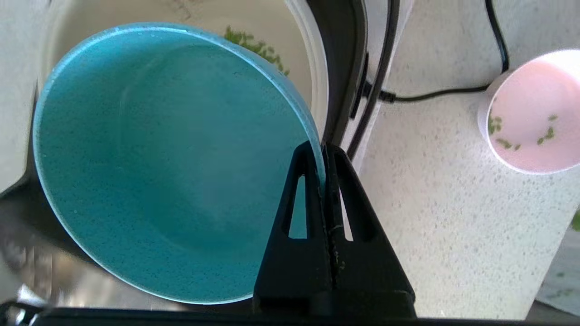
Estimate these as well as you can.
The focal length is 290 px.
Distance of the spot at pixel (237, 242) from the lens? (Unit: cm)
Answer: ~15.3 cm
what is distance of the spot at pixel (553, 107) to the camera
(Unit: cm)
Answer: ~31.4 cm
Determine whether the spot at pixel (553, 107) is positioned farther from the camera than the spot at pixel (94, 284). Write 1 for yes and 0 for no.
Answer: 1
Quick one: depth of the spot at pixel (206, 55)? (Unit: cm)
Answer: ~13.1 cm
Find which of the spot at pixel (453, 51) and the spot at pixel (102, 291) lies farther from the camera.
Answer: The spot at pixel (453, 51)
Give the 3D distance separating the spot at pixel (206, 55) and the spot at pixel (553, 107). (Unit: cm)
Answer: ~37.1 cm
